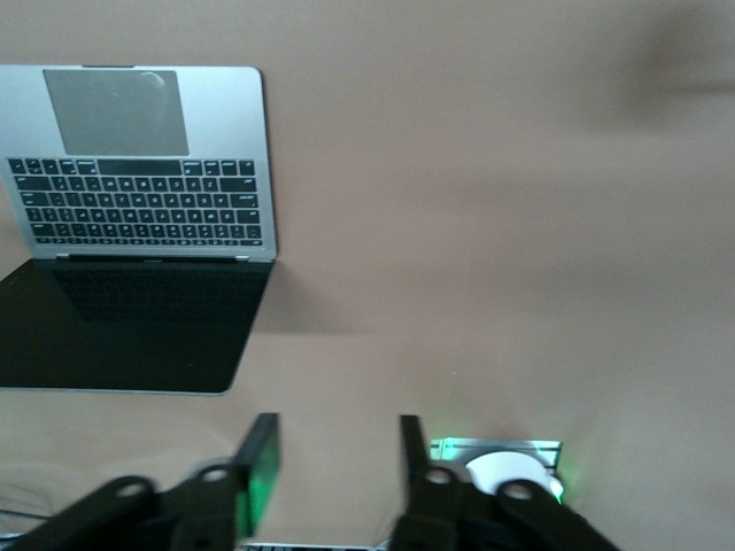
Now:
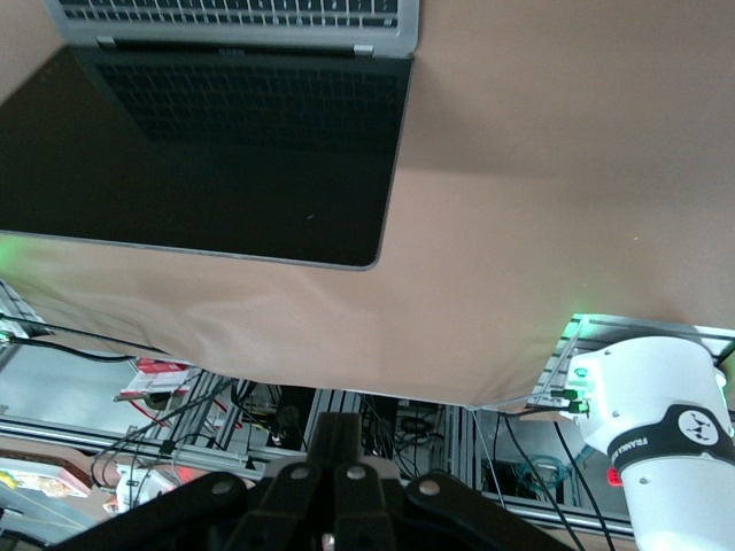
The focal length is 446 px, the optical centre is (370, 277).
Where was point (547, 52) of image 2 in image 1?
[358, 256]
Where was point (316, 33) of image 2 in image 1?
[210, 249]
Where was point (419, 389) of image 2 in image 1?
[323, 533]
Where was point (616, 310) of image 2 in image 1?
[461, 433]
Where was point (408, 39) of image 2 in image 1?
[270, 251]
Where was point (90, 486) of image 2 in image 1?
out of view
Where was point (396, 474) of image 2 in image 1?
on the gripper
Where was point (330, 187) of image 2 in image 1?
[206, 345]
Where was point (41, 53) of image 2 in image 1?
[11, 263]
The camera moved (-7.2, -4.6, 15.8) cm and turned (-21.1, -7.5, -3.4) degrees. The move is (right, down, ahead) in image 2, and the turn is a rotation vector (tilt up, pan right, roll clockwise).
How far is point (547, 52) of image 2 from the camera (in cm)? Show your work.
In image 1: (358, 256)
Lens distortion: small
Without the rotation = (358, 256) rotated by (21.1, 7.5, 3.4) degrees = (425, 81)
Parallax in x = 425 - 547 = -122 px
Pixels from centre = 425 - 370 = 55 px
Depth = (focal length × move right - pixels from centre × move ahead) / parallax = (446 × (-7.2) - 55 × 15.8) / (-122) = (-3211.2 - 869) / (-122) = -4080.2 / (-122) = 33.4 cm
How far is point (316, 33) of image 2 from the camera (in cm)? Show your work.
In image 1: (210, 249)
Lens distortion: small
Without the rotation = (210, 249) rotated by (21.1, 7.5, 3.4) degrees = (269, 68)
Parallax in x = 269 - 316 = -47 px
Pixels from centre = 269 - 370 = -101 px
Depth = (focal length × move right - pixels from centre × move ahead) / parallax = (446 × (-7.2) - (-101) × 15.8) / (-47) = (-3211.2 - (-1595.8)) / (-47) = -1615.4 / (-47) = 34.4 cm
